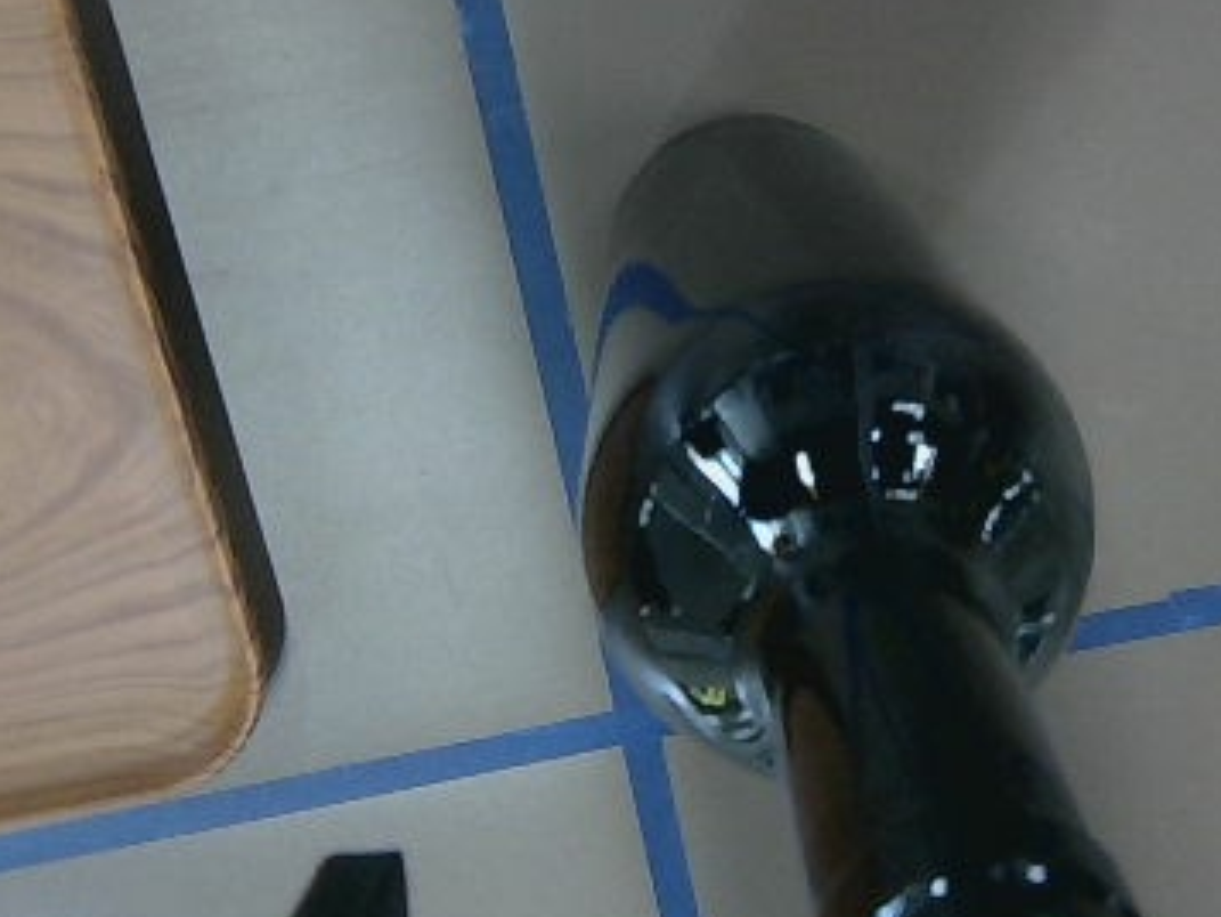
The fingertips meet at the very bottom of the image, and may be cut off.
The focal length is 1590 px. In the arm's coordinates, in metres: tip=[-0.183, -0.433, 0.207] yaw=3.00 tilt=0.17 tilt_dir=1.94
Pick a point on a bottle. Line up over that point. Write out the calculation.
Bottle: pixel (836, 484)
Spot straight below the gripper: (881, 886)
Gap right in the image: about 0.001 m
Gap up in the image: about 0.026 m
Image right, in the arm's axes = (cos(yaw), sin(yaw)) = (cos(3.00), sin(3.00)) = (-0.990, 0.141)
Image up, in the arm's axes = (-sin(yaw), cos(yaw)) = (-0.141, -0.990)
Move = gap right * image right + gap up * image up = 0.001 * (-0.990, 0.141) + 0.026 * (-0.141, -0.990) = (-0.005, -0.026) m
Target = tip + move = (-0.183, -0.433) + (-0.005, -0.026) = (-0.188, -0.459) m
Distance to move = sqrt((-0.005)^2 + (-0.026)^2) = 0.026 m
Lined up before the move (within 0.02 m)? 0.026 >= 0.02, so no
